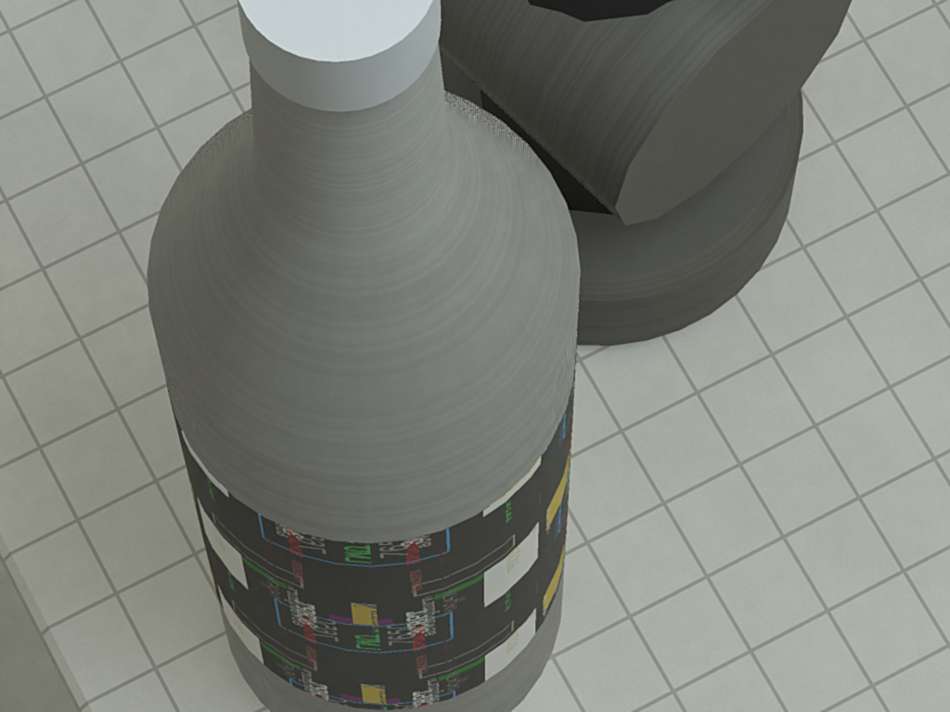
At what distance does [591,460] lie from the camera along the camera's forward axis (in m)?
0.824

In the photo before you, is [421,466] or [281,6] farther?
[421,466]

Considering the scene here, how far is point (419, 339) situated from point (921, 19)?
0.293 meters

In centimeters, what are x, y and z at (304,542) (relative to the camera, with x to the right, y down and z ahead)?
(-3.1, 3.4, 66.5)

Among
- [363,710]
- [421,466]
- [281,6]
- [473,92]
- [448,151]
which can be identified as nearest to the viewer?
[281,6]

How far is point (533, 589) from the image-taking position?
0.736 m

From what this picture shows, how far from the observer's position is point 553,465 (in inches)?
26.87

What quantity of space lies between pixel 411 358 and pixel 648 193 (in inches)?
6.18

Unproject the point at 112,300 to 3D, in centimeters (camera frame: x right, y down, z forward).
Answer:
(-8.3, -1.3, 83.9)

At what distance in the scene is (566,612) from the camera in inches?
31.94

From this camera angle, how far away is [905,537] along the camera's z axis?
0.817m

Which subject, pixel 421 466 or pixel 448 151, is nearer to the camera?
pixel 448 151

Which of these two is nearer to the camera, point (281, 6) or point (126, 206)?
point (281, 6)

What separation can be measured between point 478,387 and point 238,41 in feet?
0.861

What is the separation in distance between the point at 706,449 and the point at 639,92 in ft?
0.418

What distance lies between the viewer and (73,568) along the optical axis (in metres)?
0.816

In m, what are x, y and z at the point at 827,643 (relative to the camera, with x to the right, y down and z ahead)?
(0.078, 0.064, 0.808)

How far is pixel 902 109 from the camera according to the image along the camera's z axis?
2.807 feet

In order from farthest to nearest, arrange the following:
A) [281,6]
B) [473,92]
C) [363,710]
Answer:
[473,92] → [363,710] → [281,6]

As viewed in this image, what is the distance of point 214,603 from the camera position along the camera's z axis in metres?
0.813

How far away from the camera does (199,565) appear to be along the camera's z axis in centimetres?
81.6

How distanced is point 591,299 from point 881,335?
7.4 cm

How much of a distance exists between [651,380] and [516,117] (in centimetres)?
9.9
